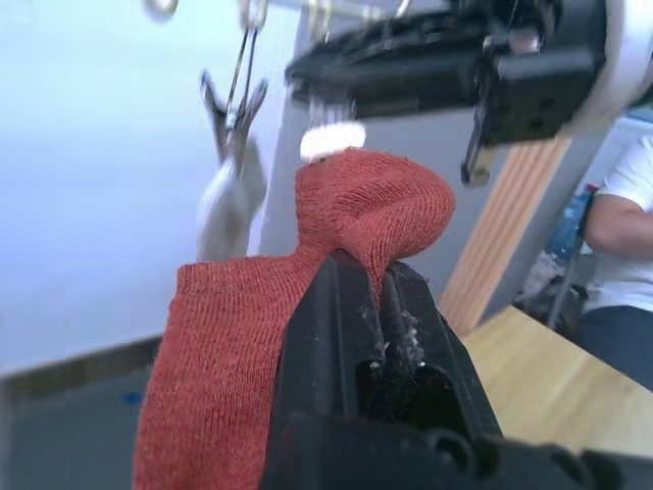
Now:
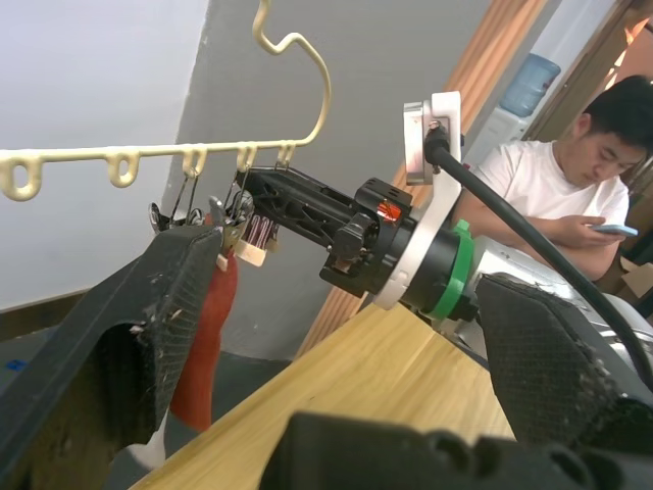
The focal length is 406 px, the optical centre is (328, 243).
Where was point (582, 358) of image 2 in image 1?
on the gripper
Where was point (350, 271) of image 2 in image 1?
moved
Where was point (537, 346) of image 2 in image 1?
on the gripper
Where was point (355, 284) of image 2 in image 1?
moved
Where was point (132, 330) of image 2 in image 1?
on the gripper
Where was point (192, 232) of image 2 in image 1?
on the gripper
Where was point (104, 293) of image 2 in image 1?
on the gripper
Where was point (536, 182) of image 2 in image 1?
out of view
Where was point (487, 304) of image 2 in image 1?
on the gripper
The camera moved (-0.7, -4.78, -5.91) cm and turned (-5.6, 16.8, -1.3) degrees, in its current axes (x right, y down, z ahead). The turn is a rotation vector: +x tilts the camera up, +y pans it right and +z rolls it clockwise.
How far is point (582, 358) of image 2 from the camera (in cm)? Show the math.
Match in image 1: it moves with the camera, so can't triangulate
Depth by eye ≈ 7.0 cm
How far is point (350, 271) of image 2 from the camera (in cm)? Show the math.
Match in image 1: it moved, so can't triangulate
Depth by eye ≈ 21.5 cm
